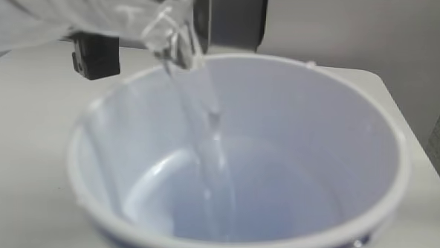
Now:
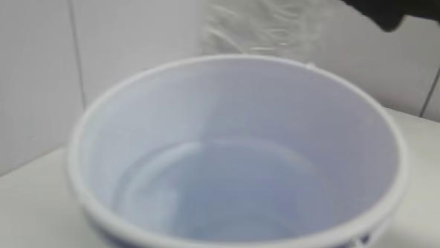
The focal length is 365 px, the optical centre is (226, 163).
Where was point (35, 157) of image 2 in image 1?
out of view
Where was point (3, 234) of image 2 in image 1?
out of view
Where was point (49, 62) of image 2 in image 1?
out of view
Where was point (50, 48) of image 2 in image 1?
out of view
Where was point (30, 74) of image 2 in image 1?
out of view
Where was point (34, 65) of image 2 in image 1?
out of view
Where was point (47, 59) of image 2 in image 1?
out of view
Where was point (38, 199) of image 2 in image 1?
out of view
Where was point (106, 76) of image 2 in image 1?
out of view
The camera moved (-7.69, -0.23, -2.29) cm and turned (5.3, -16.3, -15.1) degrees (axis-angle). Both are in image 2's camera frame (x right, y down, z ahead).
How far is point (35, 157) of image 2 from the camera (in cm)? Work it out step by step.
Match in image 1: out of view, so can't triangulate
Estimated depth ≈ 38.4 cm
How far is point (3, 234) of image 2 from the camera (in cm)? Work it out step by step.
Match in image 1: out of view, so can't triangulate
Estimated depth ≈ 29.3 cm
